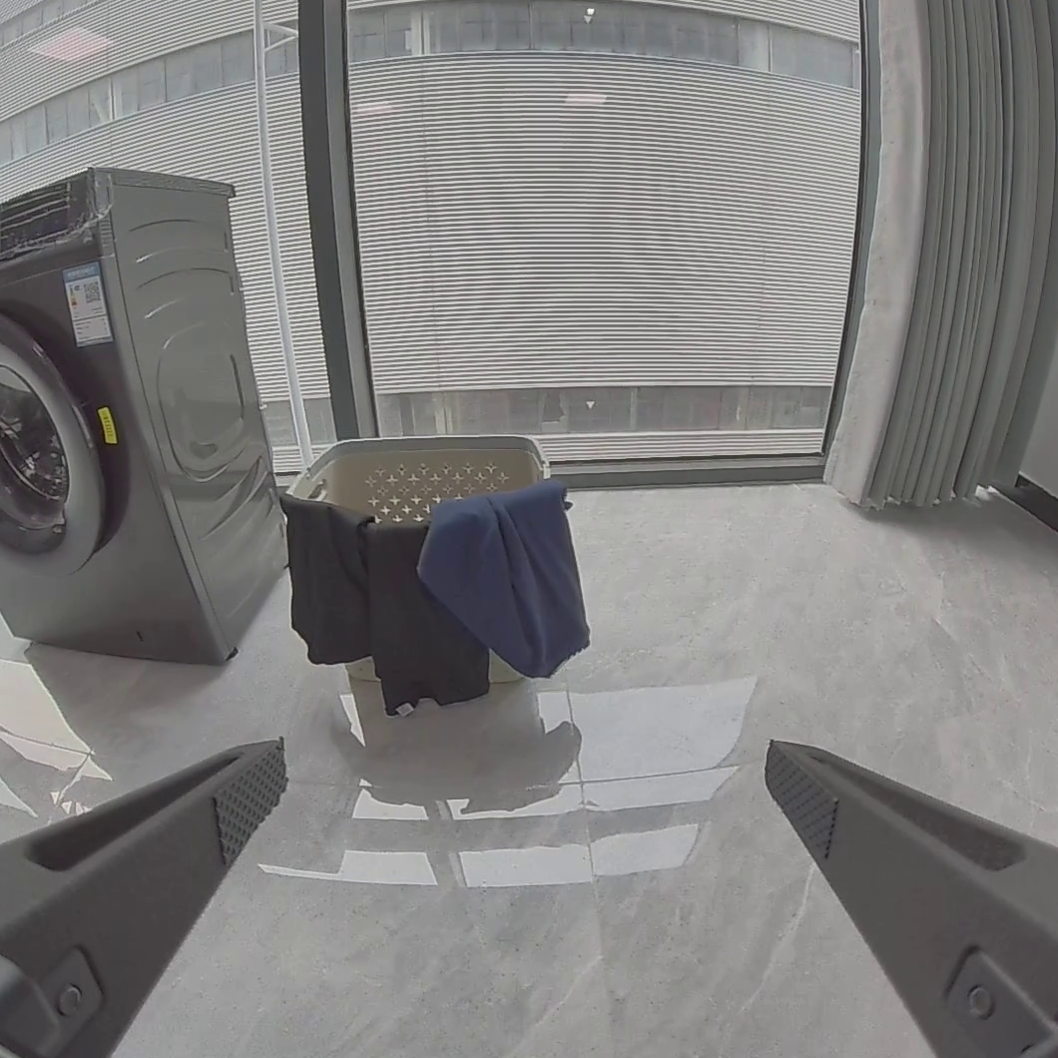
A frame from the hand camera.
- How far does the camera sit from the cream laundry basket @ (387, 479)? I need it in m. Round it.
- 0.93 m
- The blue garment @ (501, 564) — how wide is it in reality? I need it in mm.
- 198 mm
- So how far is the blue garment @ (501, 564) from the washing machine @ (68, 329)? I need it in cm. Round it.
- 69 cm
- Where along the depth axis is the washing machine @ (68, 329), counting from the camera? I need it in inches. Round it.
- 23 in
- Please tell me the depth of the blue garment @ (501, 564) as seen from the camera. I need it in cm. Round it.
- 65 cm
